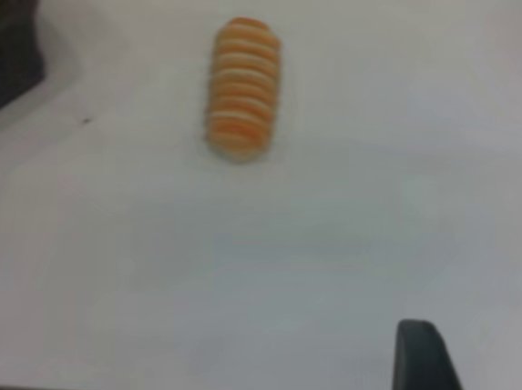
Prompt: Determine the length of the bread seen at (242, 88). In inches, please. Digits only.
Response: 5.5

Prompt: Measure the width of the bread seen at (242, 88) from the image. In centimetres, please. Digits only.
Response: 6.2

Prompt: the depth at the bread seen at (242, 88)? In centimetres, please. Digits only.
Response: 48.1

